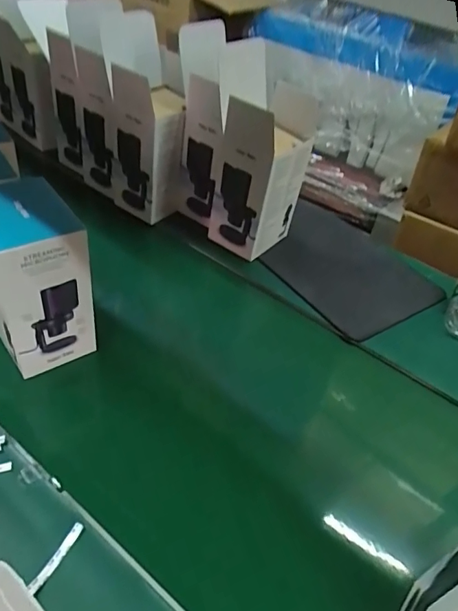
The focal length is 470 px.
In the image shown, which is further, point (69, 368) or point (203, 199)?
point (203, 199)

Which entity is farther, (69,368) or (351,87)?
(351,87)

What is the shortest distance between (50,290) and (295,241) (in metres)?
0.56

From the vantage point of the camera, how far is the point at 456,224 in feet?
3.36

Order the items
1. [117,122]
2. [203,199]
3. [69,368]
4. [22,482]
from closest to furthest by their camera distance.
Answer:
[22,482] < [69,368] < [117,122] < [203,199]

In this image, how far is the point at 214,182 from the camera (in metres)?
0.95

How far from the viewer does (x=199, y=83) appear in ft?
2.65

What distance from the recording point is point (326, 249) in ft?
3.37

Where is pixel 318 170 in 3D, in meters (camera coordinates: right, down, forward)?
(0.283, -0.426, 1.471)

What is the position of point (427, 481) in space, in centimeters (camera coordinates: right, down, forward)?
(60.4, 53.5, 142.3)

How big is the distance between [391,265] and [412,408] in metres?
0.55

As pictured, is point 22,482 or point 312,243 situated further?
point 312,243

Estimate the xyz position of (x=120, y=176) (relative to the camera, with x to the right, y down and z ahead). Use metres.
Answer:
(-0.239, -0.283, 1.026)

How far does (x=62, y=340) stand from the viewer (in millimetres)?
689

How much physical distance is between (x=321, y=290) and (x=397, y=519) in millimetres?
909

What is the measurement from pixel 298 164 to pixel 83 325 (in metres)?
0.50

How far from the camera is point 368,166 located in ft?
4.95

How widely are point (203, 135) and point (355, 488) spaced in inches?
48.60

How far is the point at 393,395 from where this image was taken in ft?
4.55

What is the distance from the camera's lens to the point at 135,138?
91.6 centimetres

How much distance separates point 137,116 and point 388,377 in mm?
987

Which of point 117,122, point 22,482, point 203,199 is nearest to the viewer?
point 22,482

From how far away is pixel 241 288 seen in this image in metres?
1.07
